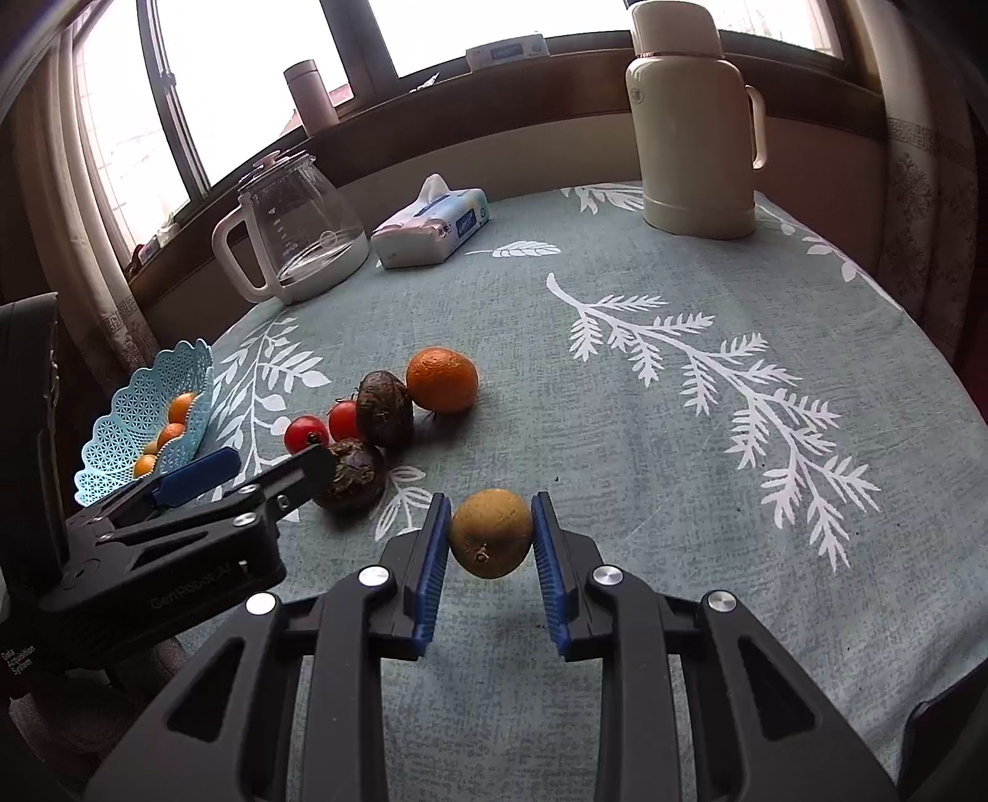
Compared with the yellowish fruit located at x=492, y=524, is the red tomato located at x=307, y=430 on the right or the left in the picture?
Left

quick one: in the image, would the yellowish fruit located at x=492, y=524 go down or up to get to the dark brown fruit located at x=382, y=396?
Up

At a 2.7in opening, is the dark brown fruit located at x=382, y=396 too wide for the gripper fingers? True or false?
False

